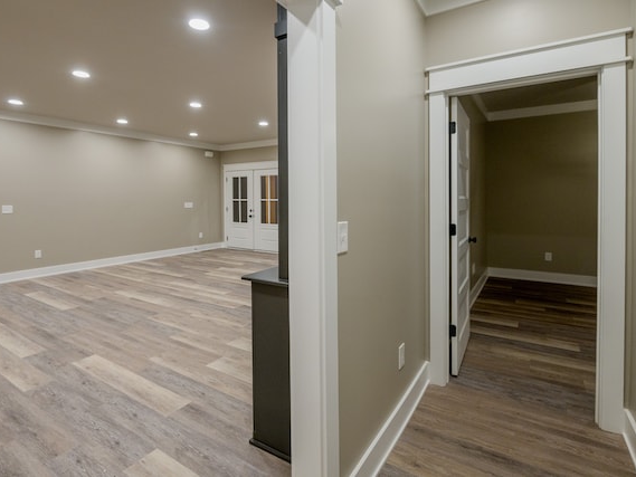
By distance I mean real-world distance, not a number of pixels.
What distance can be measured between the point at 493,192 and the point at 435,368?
4.21 m

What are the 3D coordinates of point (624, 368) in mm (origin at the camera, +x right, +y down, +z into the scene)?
(1579, 669, 1966)

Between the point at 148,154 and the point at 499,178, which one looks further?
the point at 148,154

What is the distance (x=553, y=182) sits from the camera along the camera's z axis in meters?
5.47

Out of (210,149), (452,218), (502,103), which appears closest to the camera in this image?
(452,218)

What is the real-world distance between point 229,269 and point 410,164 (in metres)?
4.88

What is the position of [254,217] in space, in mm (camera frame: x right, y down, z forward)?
(-1500, -498, 8627)

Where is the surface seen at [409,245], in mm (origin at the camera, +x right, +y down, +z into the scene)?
(539, 39, 2206)

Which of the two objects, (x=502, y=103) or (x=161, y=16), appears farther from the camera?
(x=502, y=103)

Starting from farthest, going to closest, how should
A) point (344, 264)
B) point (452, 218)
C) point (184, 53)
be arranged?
1. point (184, 53)
2. point (452, 218)
3. point (344, 264)

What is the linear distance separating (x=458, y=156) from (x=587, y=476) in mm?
1871

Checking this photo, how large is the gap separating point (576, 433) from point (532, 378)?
65 centimetres

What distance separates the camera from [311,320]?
4.32 feet

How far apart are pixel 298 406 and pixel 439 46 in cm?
226

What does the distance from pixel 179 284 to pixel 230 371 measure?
120 inches

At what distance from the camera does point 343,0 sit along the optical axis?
56.4 inches

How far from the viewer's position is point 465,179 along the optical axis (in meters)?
3.06

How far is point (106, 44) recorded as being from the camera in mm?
3066

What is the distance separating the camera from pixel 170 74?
3.85 meters

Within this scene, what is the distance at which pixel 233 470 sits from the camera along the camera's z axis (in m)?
1.71

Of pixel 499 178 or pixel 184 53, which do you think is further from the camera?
pixel 499 178

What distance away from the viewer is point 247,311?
4129 mm

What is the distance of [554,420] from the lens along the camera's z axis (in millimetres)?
2123
